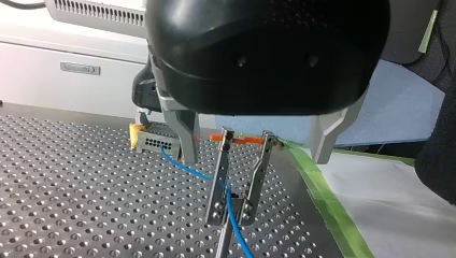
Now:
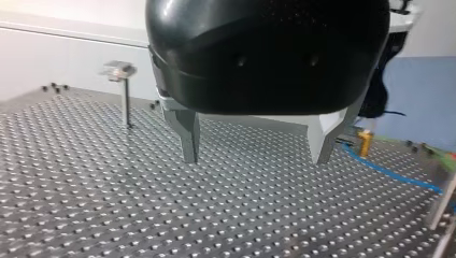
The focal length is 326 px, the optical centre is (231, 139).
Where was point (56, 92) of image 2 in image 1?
out of view
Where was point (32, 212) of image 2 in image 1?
out of view
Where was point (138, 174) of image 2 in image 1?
out of view
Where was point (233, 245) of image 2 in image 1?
out of view
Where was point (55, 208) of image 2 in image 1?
out of view
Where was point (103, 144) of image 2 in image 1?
out of view
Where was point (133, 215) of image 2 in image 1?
out of view
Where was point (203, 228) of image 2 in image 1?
out of view
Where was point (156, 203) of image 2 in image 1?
out of view
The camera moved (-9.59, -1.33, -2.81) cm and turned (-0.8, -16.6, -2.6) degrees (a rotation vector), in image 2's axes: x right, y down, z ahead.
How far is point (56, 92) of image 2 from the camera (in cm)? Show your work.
Match in image 1: out of view, so can't triangulate
Depth ≈ 69.2 cm
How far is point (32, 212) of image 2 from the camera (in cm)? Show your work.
Match in image 1: out of view, so can't triangulate
Depth ≈ 34.9 cm
